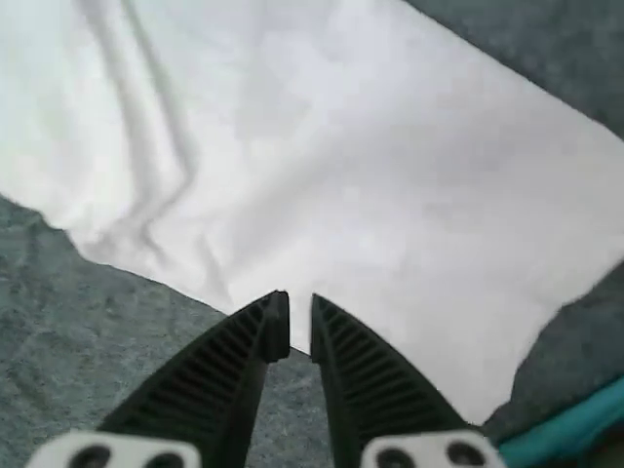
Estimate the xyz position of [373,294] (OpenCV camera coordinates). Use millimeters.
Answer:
(25, 28, 206)

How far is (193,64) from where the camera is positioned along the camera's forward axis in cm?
16.5

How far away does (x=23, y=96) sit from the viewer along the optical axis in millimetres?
169

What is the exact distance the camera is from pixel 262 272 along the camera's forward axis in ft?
0.66

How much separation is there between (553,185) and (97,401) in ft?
0.81

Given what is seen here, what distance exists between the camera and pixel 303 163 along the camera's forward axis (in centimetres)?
18.0

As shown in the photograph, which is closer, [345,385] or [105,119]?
[345,385]

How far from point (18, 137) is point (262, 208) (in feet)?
0.33

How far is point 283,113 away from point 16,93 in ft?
0.34

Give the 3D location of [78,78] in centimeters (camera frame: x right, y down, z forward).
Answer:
(-9.2, -5.9, 16.6)

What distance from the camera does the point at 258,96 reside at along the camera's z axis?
16.9cm

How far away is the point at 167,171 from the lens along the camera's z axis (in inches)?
7.13

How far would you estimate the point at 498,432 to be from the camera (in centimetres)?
24.1

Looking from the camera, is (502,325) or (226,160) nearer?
(226,160)

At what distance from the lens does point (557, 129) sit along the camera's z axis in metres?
0.17

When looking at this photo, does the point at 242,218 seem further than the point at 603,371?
No

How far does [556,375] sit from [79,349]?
0.24m

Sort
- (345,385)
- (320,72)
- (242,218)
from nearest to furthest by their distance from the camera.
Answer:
1. (345,385)
2. (320,72)
3. (242,218)

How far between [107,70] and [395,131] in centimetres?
11.2

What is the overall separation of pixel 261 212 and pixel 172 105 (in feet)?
0.18

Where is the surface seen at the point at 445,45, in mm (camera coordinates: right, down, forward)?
(45, -70, 162)

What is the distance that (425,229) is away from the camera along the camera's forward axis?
19.2 cm

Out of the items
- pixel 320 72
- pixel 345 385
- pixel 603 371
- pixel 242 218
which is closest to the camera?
pixel 345 385
